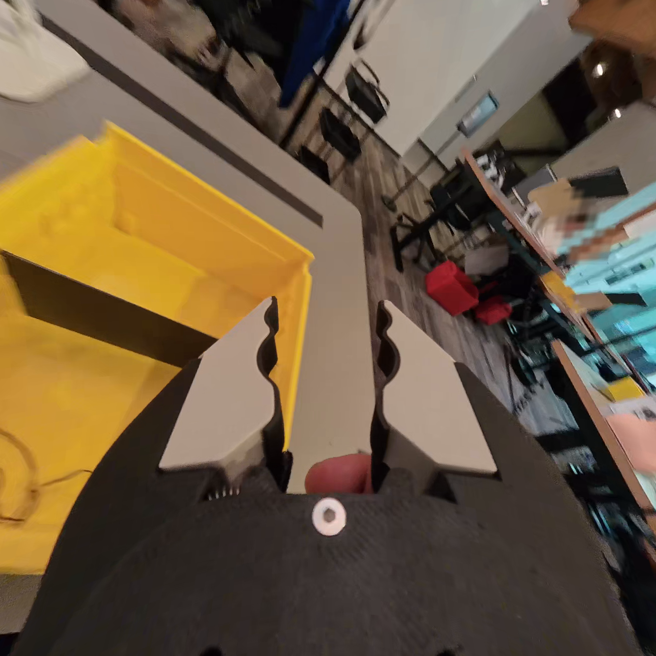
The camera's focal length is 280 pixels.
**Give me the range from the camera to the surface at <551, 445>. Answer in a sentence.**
The camera is 113.1 cm from the surface at <551, 445>.

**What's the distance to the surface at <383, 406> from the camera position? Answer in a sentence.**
It's roughly 7.6 cm from the lens.

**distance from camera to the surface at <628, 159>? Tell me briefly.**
Looks like 491.9 cm.

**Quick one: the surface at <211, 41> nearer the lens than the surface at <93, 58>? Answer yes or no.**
no

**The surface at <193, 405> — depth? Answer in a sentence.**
Its depth is about 7.5 cm.

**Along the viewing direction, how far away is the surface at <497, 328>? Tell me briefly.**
Maybe 347.4 cm.

